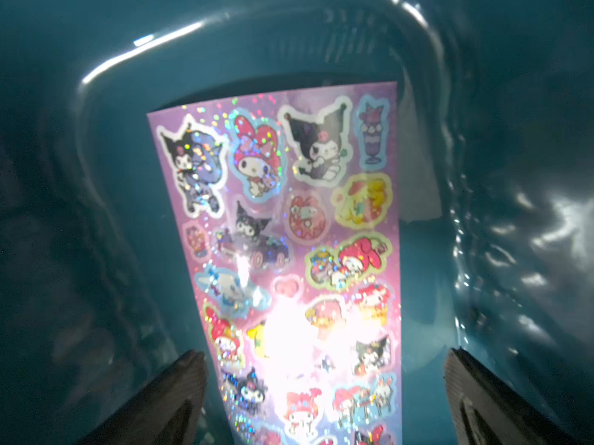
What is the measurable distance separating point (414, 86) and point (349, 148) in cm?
3.0

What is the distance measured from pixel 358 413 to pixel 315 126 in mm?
123

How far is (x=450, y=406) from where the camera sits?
91mm

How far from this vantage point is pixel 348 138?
0.087 meters

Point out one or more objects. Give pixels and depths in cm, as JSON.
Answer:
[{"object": "sticker sheet", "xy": [285, 192], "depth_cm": 9.5}]

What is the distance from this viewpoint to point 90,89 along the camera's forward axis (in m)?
0.093

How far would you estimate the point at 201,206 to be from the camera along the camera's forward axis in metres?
0.100

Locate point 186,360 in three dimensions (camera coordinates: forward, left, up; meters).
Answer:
(0.095, 0.039, -0.046)

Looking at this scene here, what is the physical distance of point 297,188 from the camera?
94 mm

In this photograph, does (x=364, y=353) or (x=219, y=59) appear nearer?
(x=219, y=59)

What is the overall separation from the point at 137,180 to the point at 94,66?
0.037 m

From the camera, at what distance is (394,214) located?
0.097 m

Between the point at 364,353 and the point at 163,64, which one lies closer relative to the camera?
the point at 163,64

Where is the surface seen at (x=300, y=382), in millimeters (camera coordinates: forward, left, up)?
(117, -2, -69)

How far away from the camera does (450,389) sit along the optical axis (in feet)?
0.307

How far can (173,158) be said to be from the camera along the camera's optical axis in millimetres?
96

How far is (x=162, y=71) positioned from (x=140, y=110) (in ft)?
0.050
